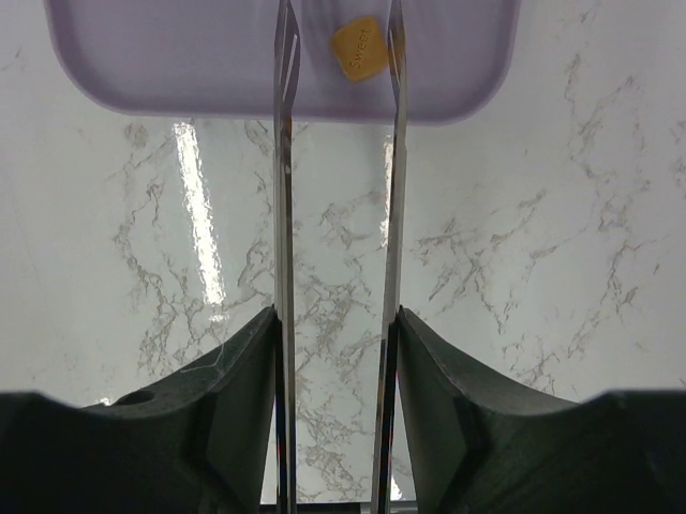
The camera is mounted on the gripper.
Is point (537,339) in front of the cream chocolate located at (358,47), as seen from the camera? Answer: no
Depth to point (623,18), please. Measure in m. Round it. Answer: 0.21m
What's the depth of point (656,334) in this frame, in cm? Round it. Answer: 27cm
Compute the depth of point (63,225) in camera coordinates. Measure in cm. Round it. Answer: 25cm
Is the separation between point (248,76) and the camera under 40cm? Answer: yes
